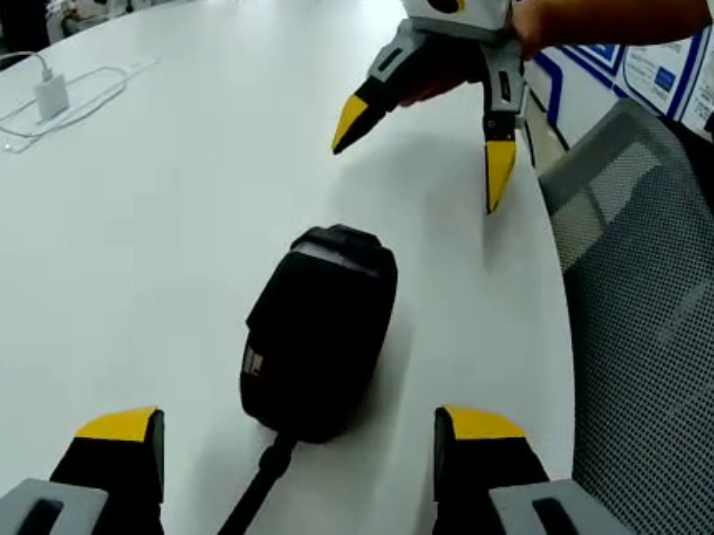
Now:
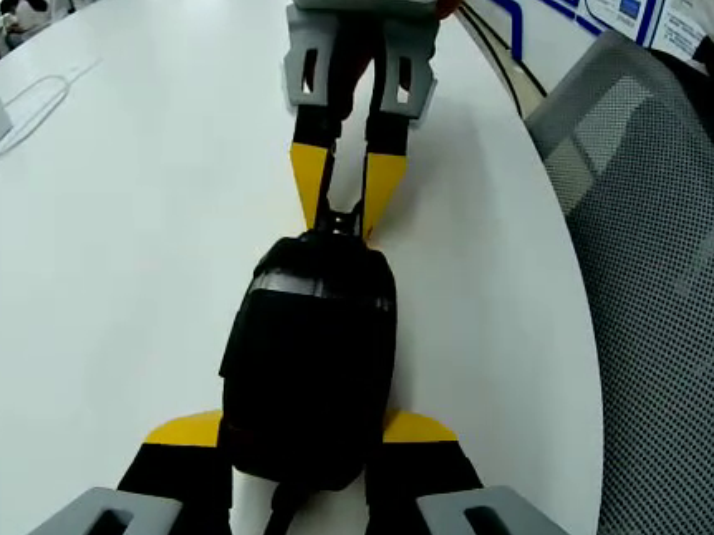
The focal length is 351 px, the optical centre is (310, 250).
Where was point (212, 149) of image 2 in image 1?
[259, 159]
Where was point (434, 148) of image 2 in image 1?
[453, 188]
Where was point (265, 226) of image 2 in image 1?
[297, 229]
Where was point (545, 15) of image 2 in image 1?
[584, 81]
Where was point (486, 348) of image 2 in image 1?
[472, 359]
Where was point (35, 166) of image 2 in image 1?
[91, 143]
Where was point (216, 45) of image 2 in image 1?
[271, 68]
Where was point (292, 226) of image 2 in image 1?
hidden
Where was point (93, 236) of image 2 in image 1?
[141, 211]
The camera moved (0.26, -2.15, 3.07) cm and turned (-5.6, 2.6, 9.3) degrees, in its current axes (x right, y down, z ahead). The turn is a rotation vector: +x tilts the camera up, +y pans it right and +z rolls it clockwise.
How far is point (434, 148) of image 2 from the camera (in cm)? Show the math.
In image 1: (453, 188)
Lens distortion: too large to triangulate
Depth by eye: about 26.3 cm
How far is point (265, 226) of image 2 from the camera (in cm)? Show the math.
In image 1: (297, 229)
Lens distortion: small
Corrected for the turn = (297, 229) rotated by (5.6, -2.6, -9.3) degrees = (275, 198)
Parallax in y = 198 - 226 = -28 px
Pixels from centre = 198 - 250 = -52 px
Depth = (focal length * move down - pixels from centre * move ahead) / parallax = (351 * (-2.15) - (-52) * 3.07) / (-28) = (-754.65 - (-159.64)) / (-28) = -595.01 / (-28) = 21.3 cm
